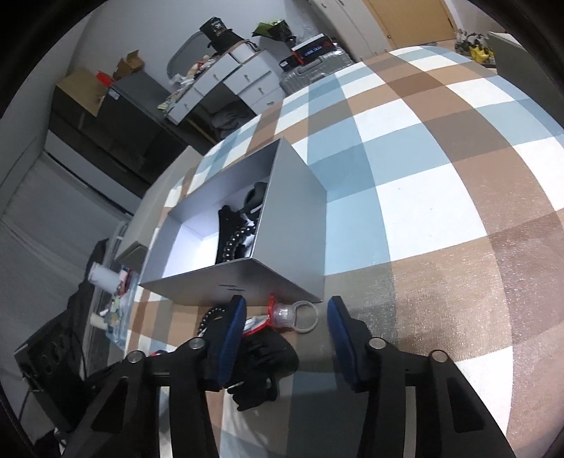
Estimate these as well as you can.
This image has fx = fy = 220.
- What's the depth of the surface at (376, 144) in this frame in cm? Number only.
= 17.0
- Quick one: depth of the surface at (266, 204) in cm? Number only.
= 10.7
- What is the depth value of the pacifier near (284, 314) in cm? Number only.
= 12.8
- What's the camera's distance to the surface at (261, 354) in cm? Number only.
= 11.5
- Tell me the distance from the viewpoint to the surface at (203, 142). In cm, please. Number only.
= 184.6
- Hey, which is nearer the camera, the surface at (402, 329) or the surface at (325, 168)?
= surface at (402, 329)
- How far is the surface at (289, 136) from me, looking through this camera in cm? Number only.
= 28.1
